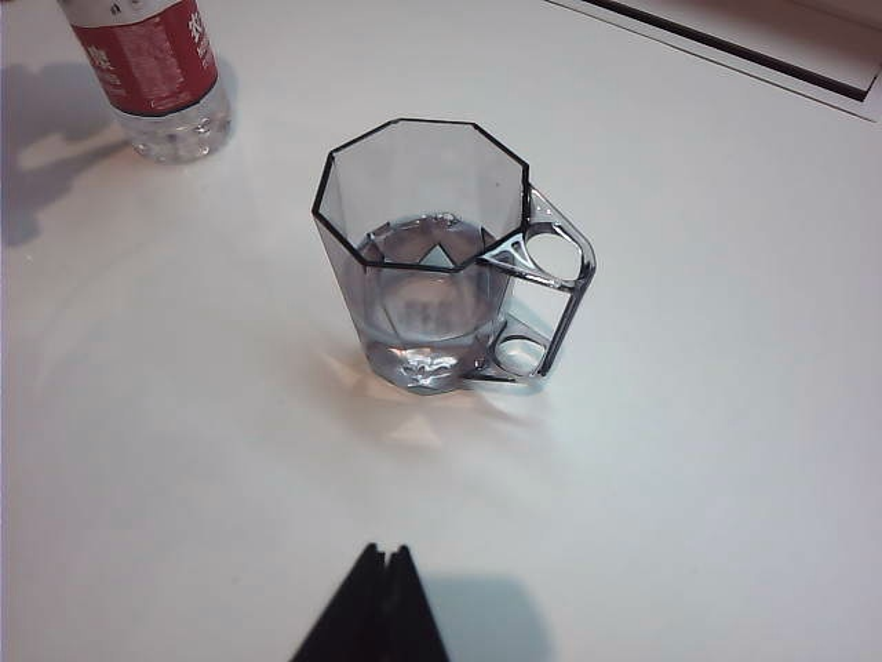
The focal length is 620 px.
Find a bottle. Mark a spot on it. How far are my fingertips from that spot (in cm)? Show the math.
Where the fingertips would meet: pixel (390, 573), depth: about 9.6 cm
Bottle: pixel (153, 71), depth: about 32.7 cm
Ahead = object depth - fingertip depth = 32.7 - 9.6 = 23.1 cm
Right of the fingertips: about -14.4 cm
Down from the fingertips: about -17.1 cm
Total distance = sqrt(ahead^2 + right^2 + down^2) = sqrt(23.1^2 + (-14.4)^2 + (-17.1)^2) = 32.1 cm
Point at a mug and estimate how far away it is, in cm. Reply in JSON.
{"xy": [429, 248], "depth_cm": 27.3}
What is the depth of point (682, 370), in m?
0.301
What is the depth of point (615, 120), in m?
0.405
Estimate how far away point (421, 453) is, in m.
0.277
